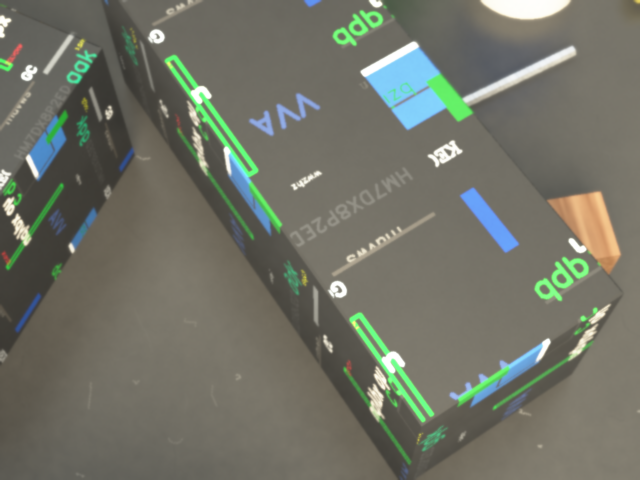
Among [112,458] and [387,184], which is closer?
[387,184]

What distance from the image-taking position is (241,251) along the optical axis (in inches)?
15.80

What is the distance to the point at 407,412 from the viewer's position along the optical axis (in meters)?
0.306

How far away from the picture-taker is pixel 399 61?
13.75 inches

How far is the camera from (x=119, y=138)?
399 mm

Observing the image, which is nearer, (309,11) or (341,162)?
(341,162)

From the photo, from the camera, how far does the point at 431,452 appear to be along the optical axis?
1.127 feet

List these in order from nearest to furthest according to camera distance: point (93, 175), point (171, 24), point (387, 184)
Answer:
1. point (387, 184)
2. point (171, 24)
3. point (93, 175)

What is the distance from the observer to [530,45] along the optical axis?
1.447 ft

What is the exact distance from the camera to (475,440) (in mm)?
374

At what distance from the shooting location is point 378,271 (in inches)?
12.55

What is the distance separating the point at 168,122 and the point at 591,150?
0.158 meters

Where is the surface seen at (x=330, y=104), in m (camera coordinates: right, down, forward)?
(0.003, -0.041, 0.342)

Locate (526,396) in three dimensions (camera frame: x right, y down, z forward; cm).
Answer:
(6.7, 5.1, 36.4)

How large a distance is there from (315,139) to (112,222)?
0.105m

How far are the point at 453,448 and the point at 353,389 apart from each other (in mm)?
39

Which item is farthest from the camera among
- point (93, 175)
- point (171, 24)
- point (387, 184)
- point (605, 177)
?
point (605, 177)

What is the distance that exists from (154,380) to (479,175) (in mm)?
134

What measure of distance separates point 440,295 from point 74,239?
148mm

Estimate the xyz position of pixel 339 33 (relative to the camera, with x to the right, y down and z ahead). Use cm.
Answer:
(0.6, -6.5, 35.4)

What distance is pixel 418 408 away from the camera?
0.302m

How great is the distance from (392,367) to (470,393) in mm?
22

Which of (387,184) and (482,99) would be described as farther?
(482,99)
